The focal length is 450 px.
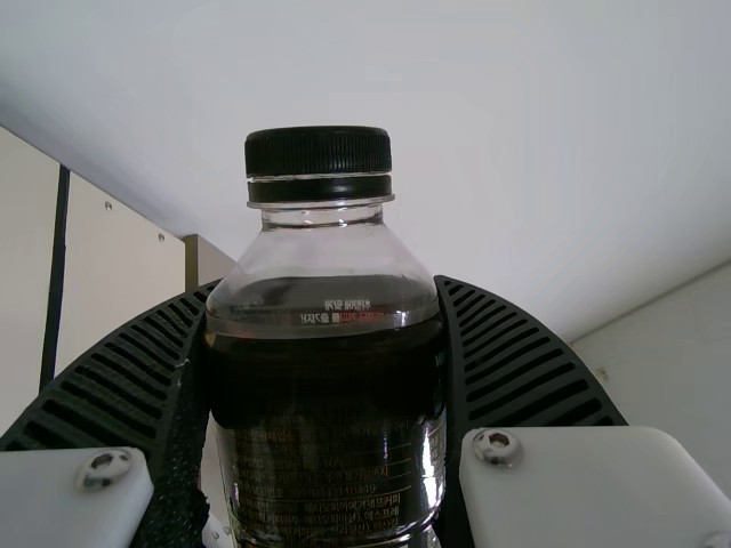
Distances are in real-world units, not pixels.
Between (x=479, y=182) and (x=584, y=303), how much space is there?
2.665ft

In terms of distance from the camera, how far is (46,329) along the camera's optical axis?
1.666ft

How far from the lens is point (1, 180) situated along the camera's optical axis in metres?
0.489

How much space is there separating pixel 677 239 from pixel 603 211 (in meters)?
0.309

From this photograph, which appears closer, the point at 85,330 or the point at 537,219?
the point at 85,330

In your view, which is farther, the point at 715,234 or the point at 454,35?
the point at 715,234

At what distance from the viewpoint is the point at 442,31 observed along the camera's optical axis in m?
0.500

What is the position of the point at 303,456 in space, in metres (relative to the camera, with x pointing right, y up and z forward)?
(-0.013, -0.040, 0.093)

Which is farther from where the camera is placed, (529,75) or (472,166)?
(472,166)

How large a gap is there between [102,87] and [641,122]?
0.753 m

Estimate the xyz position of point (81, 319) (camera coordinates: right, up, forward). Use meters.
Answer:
(-0.359, -0.066, 0.559)

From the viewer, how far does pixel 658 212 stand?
0.938 meters

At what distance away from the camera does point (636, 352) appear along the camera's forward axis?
1.688 meters

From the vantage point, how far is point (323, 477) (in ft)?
0.308

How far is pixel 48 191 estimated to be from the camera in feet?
1.783

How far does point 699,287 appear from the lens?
145.7 cm

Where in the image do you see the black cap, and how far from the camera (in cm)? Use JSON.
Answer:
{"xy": [318, 153], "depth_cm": 9.8}

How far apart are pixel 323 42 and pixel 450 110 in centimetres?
19.9
